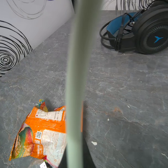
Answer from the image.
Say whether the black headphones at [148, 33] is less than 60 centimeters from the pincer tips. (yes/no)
Yes
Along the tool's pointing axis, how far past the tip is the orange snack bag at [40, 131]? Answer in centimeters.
The orange snack bag at [40, 131] is 6.4 centimeters ahead.
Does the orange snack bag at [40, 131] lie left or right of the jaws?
Going by the photo, left.
